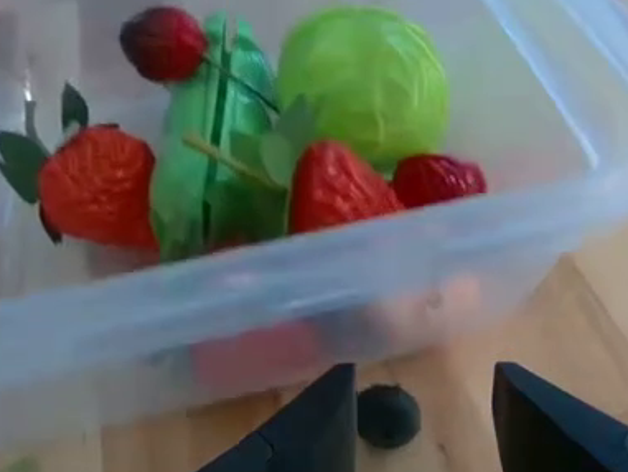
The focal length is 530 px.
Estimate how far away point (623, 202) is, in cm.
8.0
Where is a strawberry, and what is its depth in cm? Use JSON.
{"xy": [164, 42], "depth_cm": 14.4}
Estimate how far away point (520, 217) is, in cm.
8.1
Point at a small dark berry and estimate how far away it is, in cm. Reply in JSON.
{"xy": [388, 406], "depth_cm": 11.8}
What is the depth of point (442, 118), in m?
0.15
